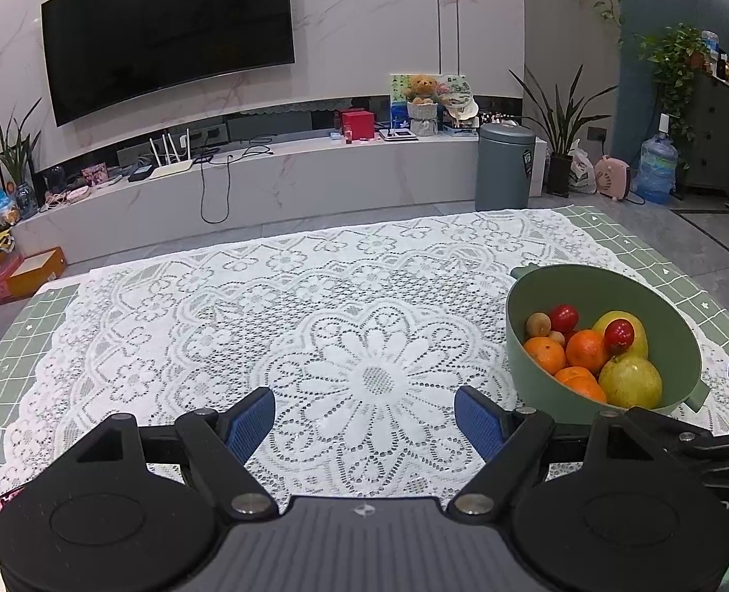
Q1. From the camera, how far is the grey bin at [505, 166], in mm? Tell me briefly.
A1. 1465 mm or so.

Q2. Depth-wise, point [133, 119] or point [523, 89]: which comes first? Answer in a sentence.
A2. It looks like point [133, 119] is nearer.

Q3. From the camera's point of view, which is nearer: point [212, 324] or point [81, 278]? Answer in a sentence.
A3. It looks like point [212, 324] is nearer.

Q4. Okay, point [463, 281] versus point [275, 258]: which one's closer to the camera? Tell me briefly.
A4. Looks like point [463, 281].

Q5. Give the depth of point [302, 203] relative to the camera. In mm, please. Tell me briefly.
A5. Roughly 1641 mm.

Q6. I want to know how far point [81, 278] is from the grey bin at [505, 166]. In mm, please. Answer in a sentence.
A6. The distance is about 1526 mm.

